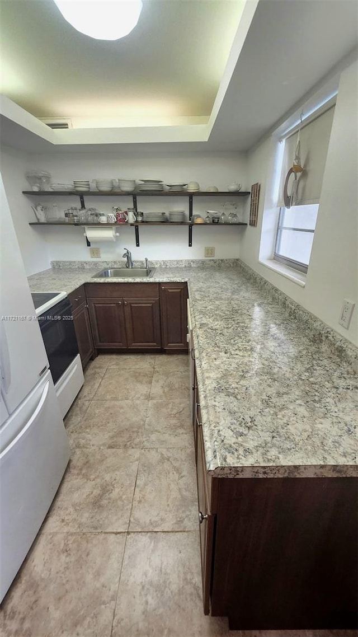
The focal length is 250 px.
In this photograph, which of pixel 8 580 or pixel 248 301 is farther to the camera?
pixel 248 301

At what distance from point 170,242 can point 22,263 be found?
6.51ft

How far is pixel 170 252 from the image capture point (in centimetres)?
297

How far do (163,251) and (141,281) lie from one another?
0.70 m

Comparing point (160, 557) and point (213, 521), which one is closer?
point (213, 521)

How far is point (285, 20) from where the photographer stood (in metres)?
0.88

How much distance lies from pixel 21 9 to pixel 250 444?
6.88 feet

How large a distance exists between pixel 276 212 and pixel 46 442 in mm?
2314

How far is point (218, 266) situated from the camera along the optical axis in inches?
117

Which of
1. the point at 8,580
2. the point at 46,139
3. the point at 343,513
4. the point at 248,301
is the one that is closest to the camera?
the point at 343,513

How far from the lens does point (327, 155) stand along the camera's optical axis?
1202 mm

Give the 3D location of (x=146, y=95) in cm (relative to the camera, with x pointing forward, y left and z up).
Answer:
(197, 26, 178)

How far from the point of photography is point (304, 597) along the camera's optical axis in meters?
0.86

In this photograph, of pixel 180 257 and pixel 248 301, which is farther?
pixel 180 257

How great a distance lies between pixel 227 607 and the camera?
0.87m

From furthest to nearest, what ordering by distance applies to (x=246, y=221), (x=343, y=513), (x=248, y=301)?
(x=246, y=221) → (x=248, y=301) → (x=343, y=513)

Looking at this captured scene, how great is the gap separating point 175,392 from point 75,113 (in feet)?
9.01

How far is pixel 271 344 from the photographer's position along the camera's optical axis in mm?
1191

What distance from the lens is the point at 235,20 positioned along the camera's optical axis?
1240mm

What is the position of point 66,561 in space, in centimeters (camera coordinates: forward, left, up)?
(114, 52, -113)

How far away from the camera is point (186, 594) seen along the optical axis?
1.04 m

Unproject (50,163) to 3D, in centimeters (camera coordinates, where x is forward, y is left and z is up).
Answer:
(267, 139, 168)

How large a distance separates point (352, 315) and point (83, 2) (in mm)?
1703
